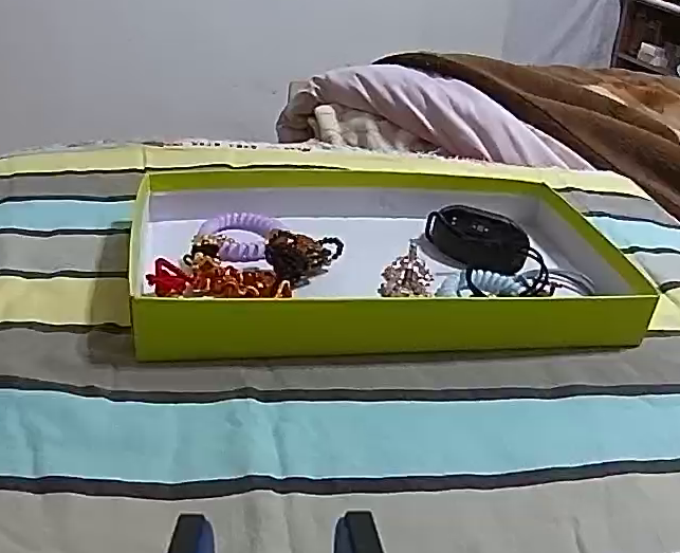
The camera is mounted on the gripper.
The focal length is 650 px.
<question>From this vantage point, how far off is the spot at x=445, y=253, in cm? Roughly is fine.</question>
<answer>40 cm.</answer>
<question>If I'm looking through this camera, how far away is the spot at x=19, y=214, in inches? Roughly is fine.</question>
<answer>16 in.</answer>
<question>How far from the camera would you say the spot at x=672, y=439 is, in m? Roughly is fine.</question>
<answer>0.28 m.</answer>
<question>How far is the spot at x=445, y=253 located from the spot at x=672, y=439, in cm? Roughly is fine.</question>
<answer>18 cm.</answer>
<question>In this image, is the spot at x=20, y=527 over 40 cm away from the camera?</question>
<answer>No.</answer>
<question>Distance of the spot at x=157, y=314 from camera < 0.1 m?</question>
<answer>No.</answer>
